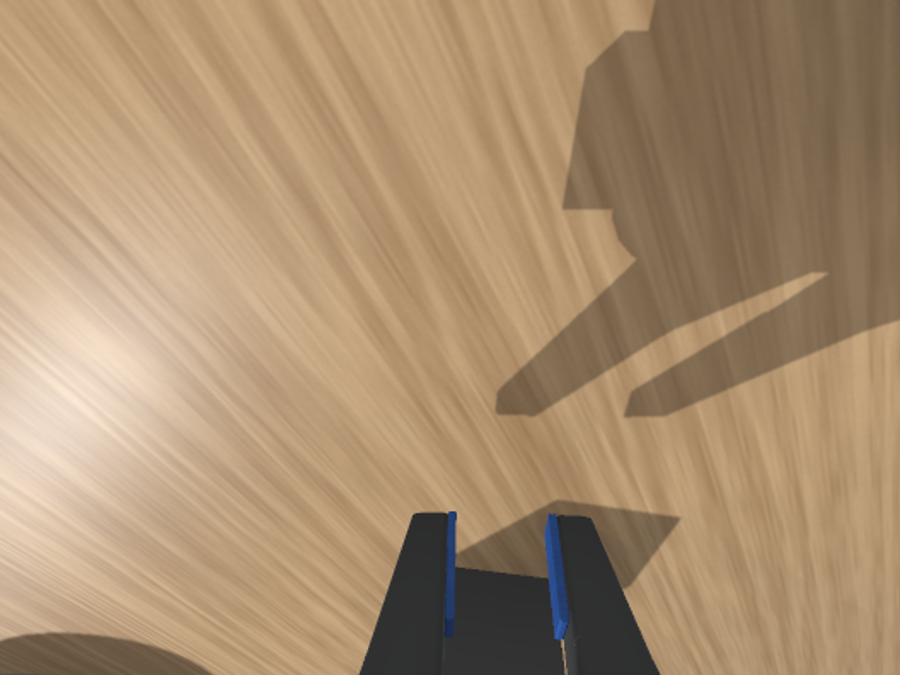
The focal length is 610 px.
Q1. Do you know how far the fingertips are from the block near (500, 658)?
(A) 0.9 inches
(B) 0.6 inches
(C) 1.3 inches
(D) 1.9 inches
A1. D

Q2. How far should the hand move laterally to line up with point (363, 11)?
(A) left 0.8 inches
(B) right 0.8 inches
A2. A

Q3. How far off are the gripper fingertips from point (476, 321)?
(A) 8.2 inches
(B) 2.8 inches
(C) 1.7 inches
(D) 4.8 inches
A3. C

Q4. Distance the end effector must still advance to draw level with point (363, 11)?
A4. 0.8 inches

